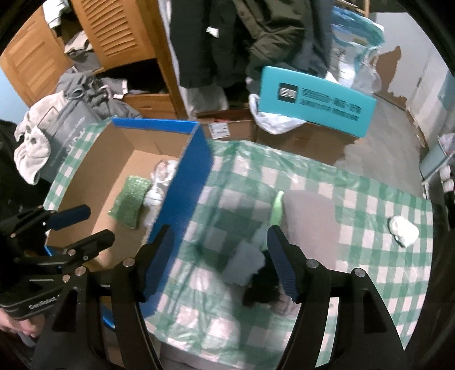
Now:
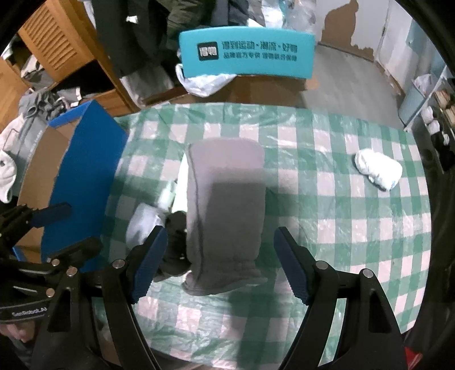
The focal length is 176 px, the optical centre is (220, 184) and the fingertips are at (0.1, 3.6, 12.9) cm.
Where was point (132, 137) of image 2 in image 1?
[219, 166]
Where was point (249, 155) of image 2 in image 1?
[327, 212]
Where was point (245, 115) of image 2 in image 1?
[324, 175]
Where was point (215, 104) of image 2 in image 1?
[303, 158]
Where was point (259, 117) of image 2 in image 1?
[334, 179]
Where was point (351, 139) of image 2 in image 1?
[389, 205]
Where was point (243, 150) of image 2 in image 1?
[323, 207]
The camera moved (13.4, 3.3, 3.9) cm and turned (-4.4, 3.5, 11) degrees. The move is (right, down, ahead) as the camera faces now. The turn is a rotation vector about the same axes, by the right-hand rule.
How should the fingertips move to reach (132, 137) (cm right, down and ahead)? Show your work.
Same point in image 1: (219, 166)
Lens distortion: too large to triangulate
Depth ~ 28.8 cm
Right of the camera ~ -16.3 cm
Down from the camera ~ -8.7 cm
From the fingertips = (right, down, depth) - fingertips = (-16.3, -8.7, 28.8) - (0.1, 3.6, 12.9) = (-16.4, -12.3, 15.9) cm
Between the fingers? no
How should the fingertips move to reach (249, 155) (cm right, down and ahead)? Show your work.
Same point in image 1: (327, 212)
Lens distortion: too large to triangulate
Depth ~ 23.7 cm
Right of the camera = (x - centre x) * depth / focal length = (249 - 220) * 23.7 / 176 = 3.9 cm
Down from the camera = (y - centre y) * depth / focal length = (155 - 184) * 23.7 / 176 = -3.9 cm
From the fingertips = (right, down, depth) - fingertips = (3.9, -3.9, 23.7) - (0.1, 3.6, 12.9) = (3.8, -7.5, 10.8) cm
Between the fingers? no
